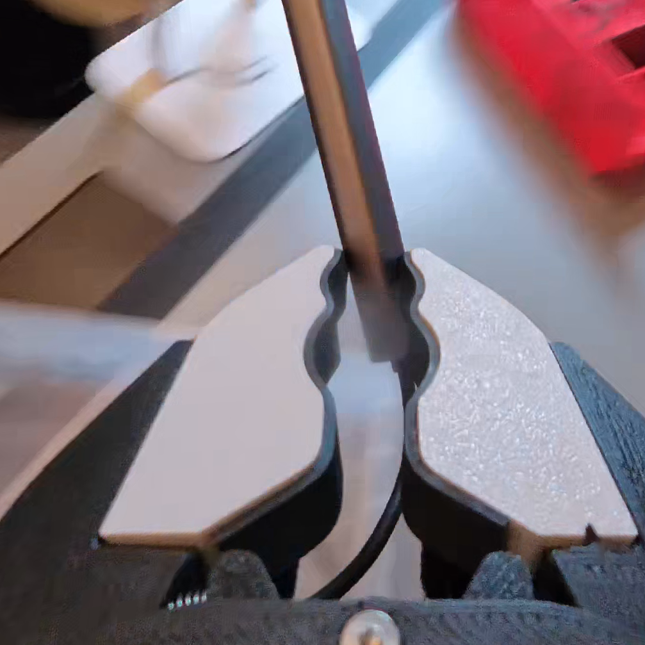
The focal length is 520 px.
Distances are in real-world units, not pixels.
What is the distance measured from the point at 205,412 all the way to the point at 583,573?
0.056m

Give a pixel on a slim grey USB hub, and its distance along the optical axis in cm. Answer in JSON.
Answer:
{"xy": [334, 102], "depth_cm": 12.7}

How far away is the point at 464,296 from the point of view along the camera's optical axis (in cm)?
10.4

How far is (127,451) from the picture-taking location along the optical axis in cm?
7.8

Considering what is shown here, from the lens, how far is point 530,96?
0.500 m

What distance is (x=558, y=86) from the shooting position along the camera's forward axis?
1.491 ft

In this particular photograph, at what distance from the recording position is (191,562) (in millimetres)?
65

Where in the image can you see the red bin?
(617, 36)

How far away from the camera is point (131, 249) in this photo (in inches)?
17.15

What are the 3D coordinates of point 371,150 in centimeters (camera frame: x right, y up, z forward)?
(1.3, 4.5, 13.0)

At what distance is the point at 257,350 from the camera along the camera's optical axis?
9.4 cm

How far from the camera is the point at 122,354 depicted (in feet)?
1.112

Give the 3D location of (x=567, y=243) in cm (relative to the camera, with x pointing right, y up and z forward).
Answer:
(22.7, 7.4, 45.0)
